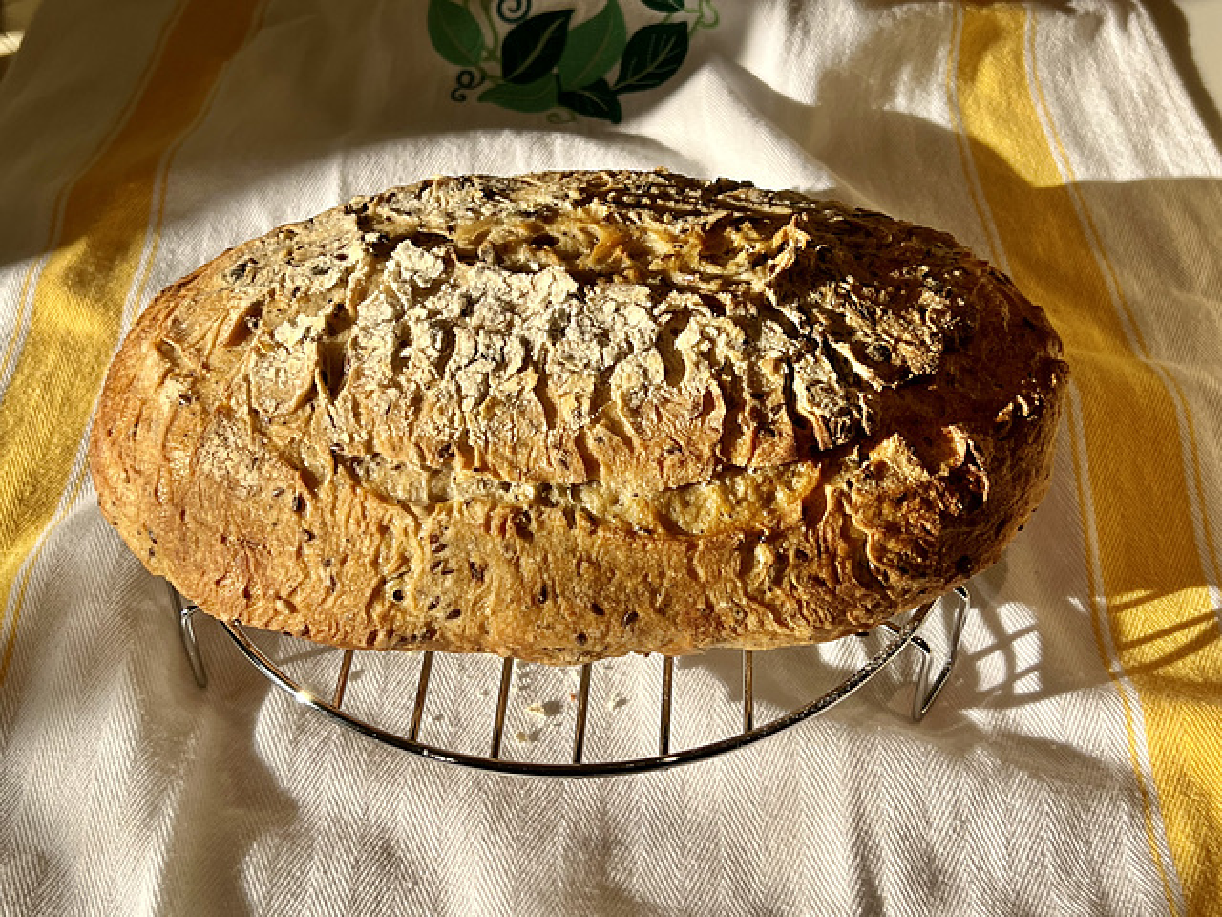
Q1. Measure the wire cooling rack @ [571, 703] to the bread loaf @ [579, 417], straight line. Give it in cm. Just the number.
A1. 12.5

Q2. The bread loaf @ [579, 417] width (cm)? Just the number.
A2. 12.9

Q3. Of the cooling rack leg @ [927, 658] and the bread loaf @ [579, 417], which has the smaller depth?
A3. bread loaf

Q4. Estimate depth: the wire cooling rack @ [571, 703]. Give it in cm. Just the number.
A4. 52.1

